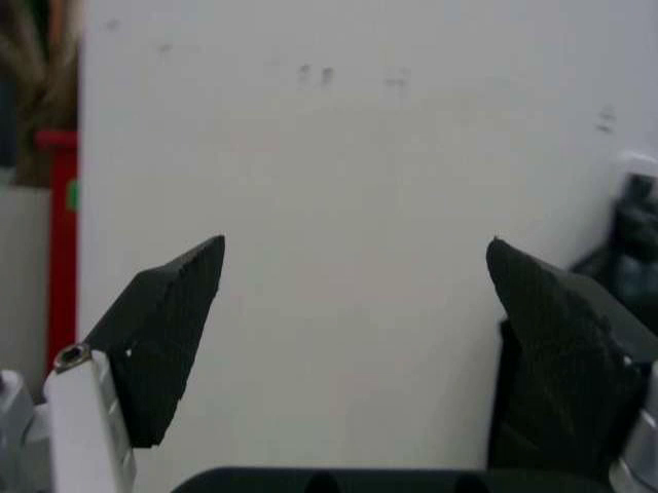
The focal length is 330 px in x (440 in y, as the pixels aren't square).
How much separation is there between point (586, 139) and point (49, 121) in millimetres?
1053

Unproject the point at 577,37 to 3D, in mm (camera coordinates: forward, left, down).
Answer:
(425, -322, -201)

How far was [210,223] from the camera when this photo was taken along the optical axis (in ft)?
1.468

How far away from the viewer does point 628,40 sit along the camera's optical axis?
42.3cm

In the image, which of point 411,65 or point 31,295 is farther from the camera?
point 31,295

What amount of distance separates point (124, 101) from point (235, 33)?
0.164m

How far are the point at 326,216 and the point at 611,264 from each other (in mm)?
373

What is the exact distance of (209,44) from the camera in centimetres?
43.3

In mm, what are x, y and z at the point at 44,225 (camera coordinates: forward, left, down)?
(559, 473, -27)

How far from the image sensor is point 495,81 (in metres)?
0.433

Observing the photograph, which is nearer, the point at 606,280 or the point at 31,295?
the point at 606,280

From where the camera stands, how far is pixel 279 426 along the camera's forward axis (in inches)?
18.16

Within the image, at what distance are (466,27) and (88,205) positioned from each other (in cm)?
53.1

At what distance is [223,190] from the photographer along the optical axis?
1.463 ft

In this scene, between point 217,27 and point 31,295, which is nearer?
point 217,27

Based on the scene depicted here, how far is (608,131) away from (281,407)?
514mm

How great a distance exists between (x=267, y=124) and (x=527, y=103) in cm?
34.2

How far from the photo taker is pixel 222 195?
44.6cm

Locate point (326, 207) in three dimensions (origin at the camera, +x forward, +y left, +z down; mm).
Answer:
(449, -1, -39)

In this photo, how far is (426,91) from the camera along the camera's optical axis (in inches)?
17.16

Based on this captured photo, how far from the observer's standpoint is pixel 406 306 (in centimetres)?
46.2
